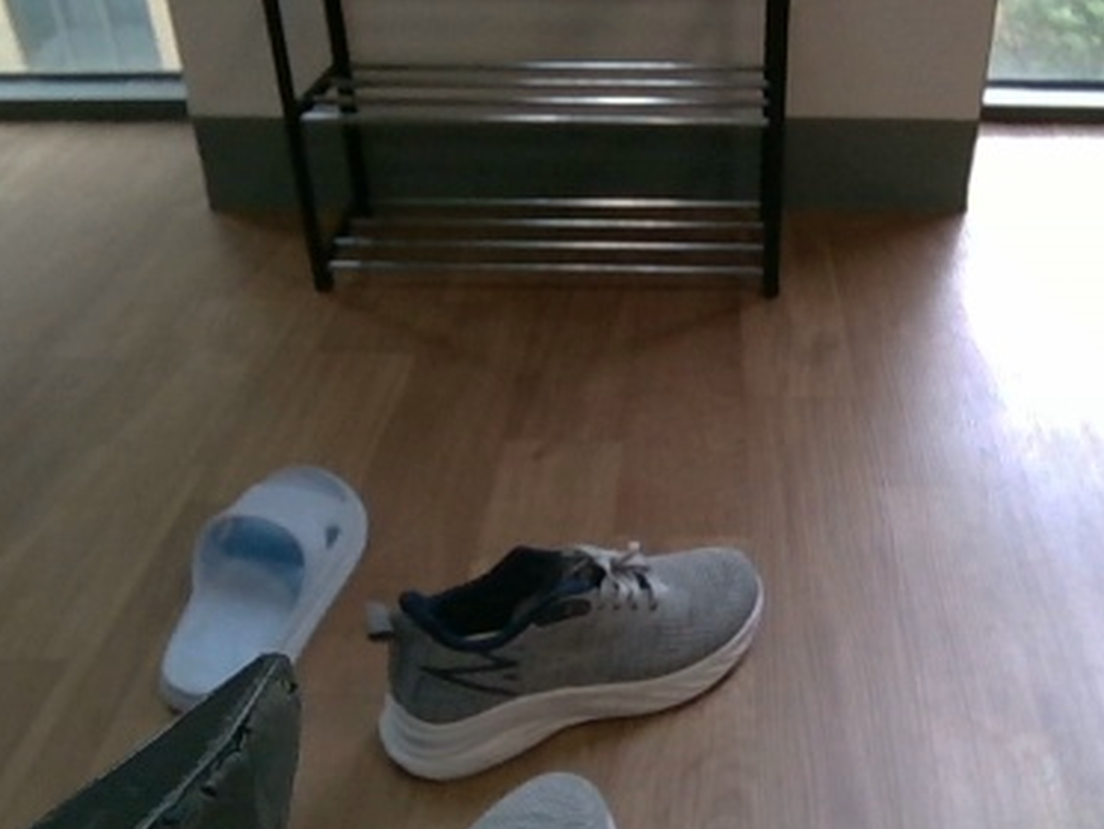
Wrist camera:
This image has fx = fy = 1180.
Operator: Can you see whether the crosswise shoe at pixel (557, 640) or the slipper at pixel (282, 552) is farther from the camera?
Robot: The slipper.
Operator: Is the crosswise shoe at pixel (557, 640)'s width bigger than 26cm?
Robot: No.
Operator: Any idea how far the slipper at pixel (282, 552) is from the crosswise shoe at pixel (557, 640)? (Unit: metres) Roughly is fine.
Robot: 0.23m.
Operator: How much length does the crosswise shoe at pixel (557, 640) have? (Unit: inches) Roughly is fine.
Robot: 10in.
